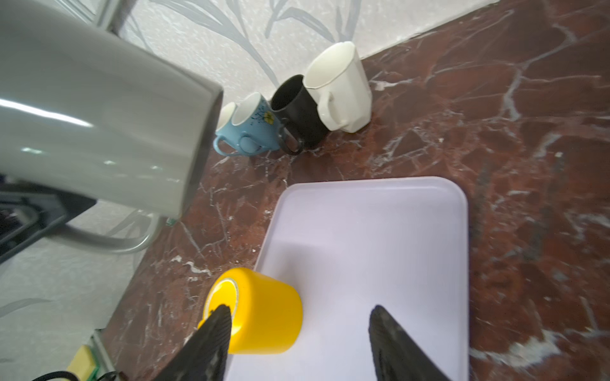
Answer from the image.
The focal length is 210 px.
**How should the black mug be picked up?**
Grip it gently by its handle or rim, taking care not to knock the mugs beside it.

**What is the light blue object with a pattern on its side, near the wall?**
It is a mug.

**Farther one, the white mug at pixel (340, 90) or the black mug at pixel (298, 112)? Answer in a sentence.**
The farther one is the black mug.

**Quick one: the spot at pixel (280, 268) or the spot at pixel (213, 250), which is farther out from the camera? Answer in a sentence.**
The spot at pixel (213, 250) is the farther one.

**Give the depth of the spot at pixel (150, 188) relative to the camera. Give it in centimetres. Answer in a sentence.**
It's roughly 10.6 cm from the lens.

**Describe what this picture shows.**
A gripper reaches over a pale tray on a dark reddish-brown marbled counter, with a yellow object by the tray's edge, a row of mugs near the wall and a large blurry grey object at the upper left.

